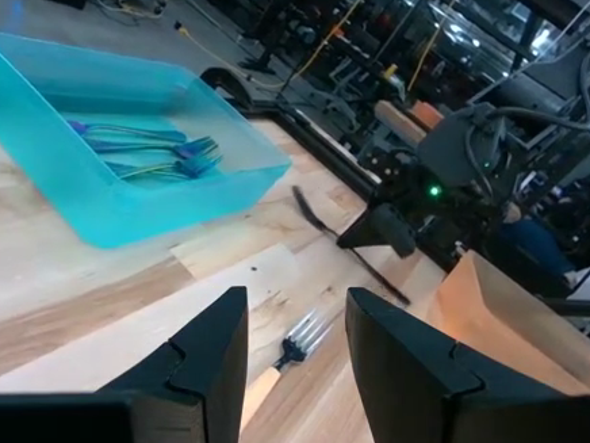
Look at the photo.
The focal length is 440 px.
Prompt: Tell me the distance from the viewpoint to the surface at <180, 23>.
Response: ~3.992 m

Prompt: Camera distance of the surface at <393, 45>?
Response: ~3.871 m

Prompt: Next: the surface at <482, 186> or the surface at <301, 210>, which is closer to the camera?
Response: the surface at <482, 186>

Prompt: How far would I have to move to get from the surface at <149, 342> to the surface at <482, 186> in a straight line?
Response: ~0.308 m

Prompt: Estimate the camera's range to the surface at <472, 346>.
Response: ~0.512 m

Prompt: Would you say the surface at <337, 396> is behind the surface at <149, 342>, depth-wise, from the camera's view? (Y/N)
Response: Y

Prompt: Can you measure the surface at <180, 23> to the surface at <301, 210>?
Response: ~4.021 m

Prompt: What's the length of the vector from the surface at <472, 346> to the surface at <337, 396>?
Response: ~0.243 m

